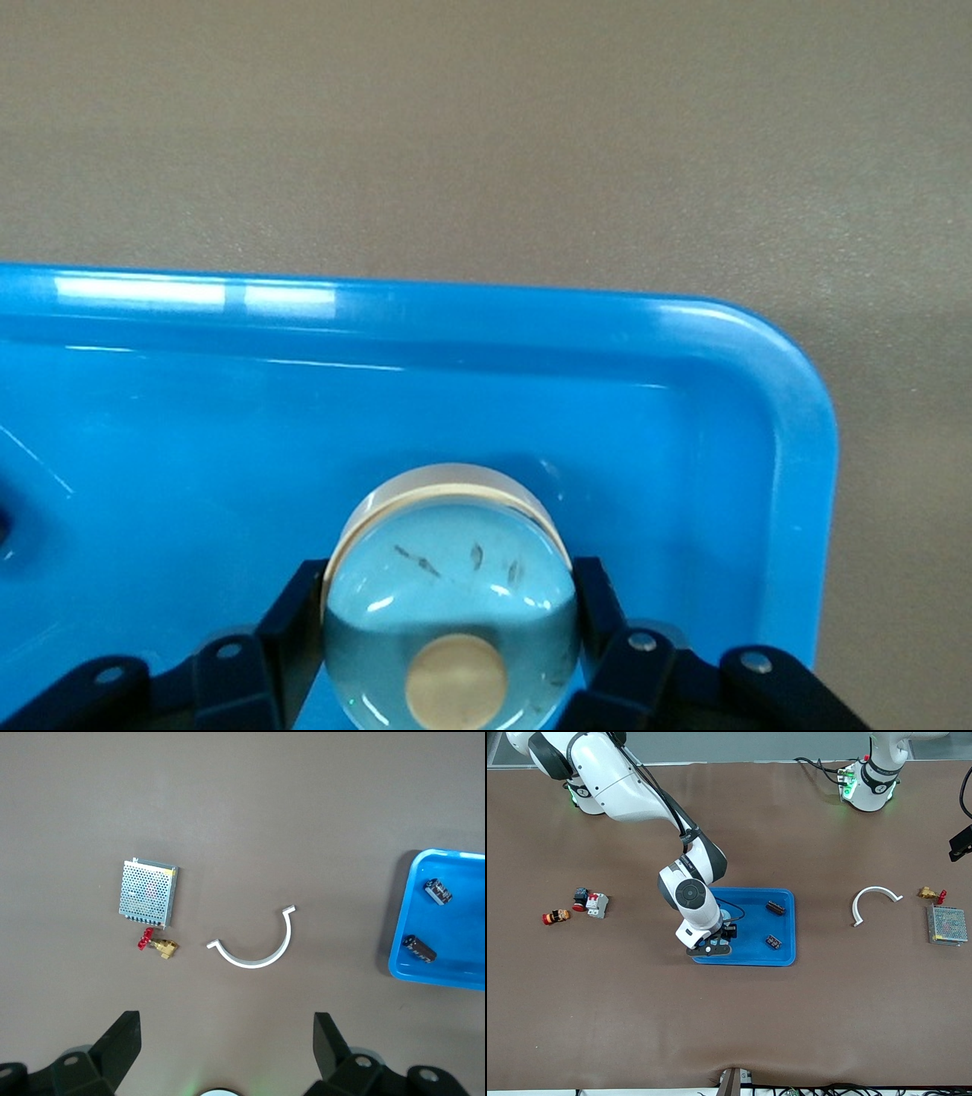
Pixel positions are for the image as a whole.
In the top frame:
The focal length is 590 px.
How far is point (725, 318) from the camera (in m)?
0.132
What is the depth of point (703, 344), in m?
0.133
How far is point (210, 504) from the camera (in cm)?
18.4
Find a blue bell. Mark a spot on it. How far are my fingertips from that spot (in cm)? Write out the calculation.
Where the fingertips would meet: pixel (450, 581), depth: about 16.4 cm
Blue bell: pixel (452, 609), depth: about 11.9 cm
Forward = object depth - fingertip depth = 11.9 - 16.4 = -4.5 cm
Right of the fingertips: about 0.3 cm
Down from the fingertips: about -1.1 cm
Total distance = sqrt(forward^2 + right^2 + down^2) = sqrt((-4.5)^2 + 0.3^2 + (-1.1)^2) = 4.6 cm
